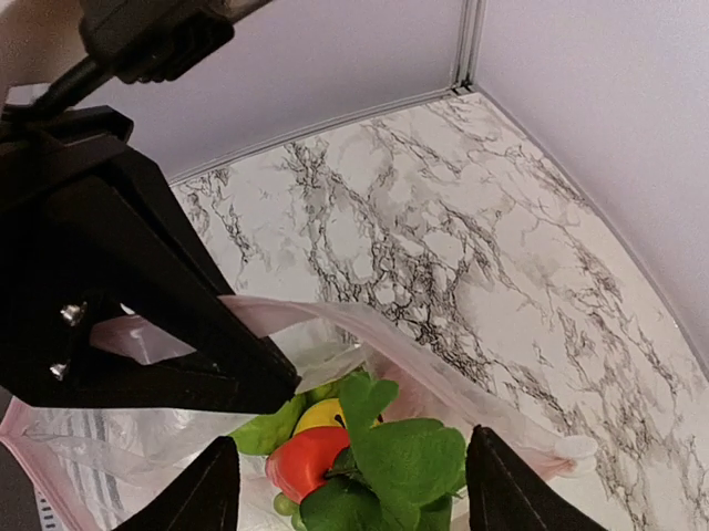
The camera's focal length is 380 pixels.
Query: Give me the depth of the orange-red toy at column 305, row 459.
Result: 151 mm.
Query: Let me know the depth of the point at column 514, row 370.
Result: 367 mm.
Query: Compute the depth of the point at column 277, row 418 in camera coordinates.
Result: 284 mm.
